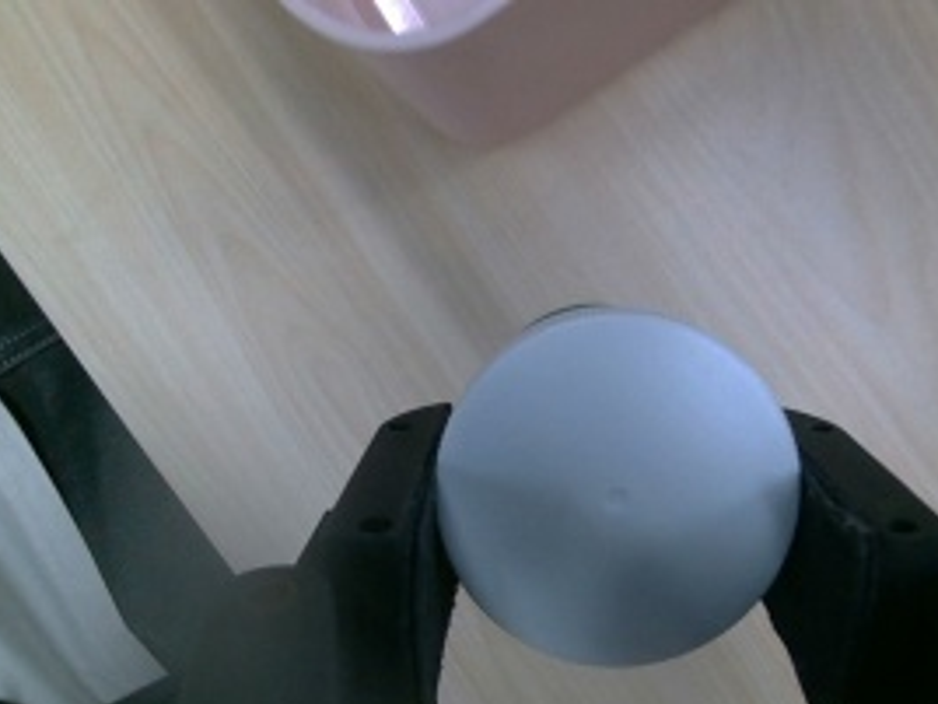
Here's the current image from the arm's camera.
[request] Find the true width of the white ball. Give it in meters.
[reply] 0.041m
